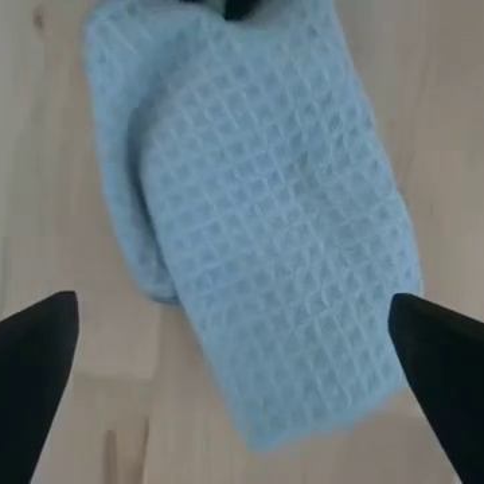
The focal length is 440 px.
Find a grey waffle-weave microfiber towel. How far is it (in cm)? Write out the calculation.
Pixel: (261, 217)
Edge pixels: (122, 248), (386, 158)
Size in the image = √((386 − 122)² + (248 − 158)²) = 279 px
Actual size ≈ 11.3 cm
Distance from the camera = focal length × actual size ÷ size in the image = 440 × 11.3 ÷ 279 = 17.8 cm
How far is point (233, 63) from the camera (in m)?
0.162
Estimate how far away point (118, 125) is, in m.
0.168
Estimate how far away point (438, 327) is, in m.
0.088
